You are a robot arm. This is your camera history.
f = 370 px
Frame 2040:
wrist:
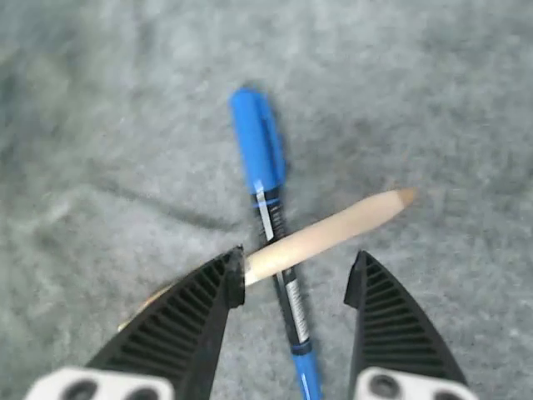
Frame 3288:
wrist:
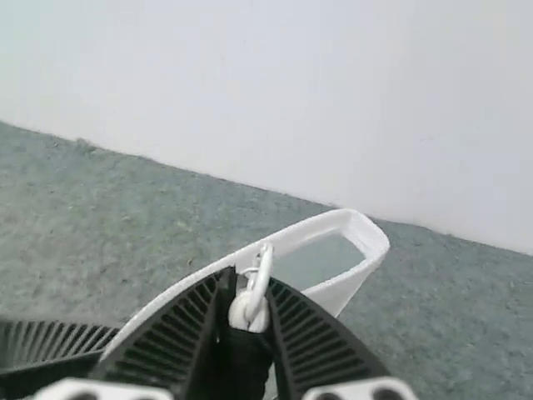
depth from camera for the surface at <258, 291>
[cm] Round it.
11
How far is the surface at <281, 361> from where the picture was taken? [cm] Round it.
9
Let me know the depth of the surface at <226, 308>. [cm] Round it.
11
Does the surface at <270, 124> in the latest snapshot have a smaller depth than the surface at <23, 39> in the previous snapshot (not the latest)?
No
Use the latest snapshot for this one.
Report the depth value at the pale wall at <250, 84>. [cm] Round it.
49
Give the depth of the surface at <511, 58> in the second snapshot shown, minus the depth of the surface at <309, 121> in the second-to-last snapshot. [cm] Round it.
24
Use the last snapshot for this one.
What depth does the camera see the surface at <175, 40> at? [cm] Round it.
48
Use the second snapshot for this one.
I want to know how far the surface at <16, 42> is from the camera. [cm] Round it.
57
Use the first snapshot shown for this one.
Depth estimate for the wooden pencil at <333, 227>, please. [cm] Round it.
14
